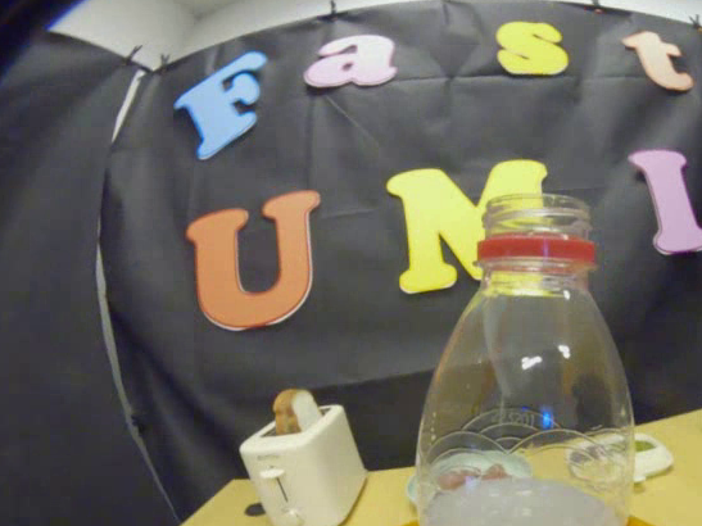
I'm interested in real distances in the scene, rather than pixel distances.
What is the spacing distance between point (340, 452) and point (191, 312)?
1.691 feet

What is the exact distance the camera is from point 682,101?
0.838 meters

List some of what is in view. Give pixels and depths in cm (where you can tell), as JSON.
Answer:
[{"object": "white toaster", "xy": [302, 474], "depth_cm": 50.6}, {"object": "small dish", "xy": [456, 474], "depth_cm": 8.4}, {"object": "clear plastic bottle", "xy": [522, 459]}]

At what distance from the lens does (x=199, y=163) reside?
3.340 ft

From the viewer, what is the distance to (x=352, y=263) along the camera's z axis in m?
0.863

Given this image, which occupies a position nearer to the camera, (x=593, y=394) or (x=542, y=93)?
(x=593, y=394)

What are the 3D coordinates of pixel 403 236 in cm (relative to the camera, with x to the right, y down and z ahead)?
(10.4, -6.1, 86.1)

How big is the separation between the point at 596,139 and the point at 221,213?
34.77 inches

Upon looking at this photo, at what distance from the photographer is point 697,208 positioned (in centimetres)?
75.8

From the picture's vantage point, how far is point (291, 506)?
502mm

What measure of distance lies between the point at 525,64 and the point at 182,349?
1.137 meters

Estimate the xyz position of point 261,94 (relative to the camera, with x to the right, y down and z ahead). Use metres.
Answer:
(-0.290, -0.529, 1.051)

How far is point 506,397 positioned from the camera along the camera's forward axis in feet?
0.272

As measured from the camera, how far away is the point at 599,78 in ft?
2.957

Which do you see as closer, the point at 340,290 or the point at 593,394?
the point at 593,394

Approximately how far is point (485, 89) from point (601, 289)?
2.079ft

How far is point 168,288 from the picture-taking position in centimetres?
93.8

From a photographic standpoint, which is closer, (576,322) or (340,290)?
(576,322)
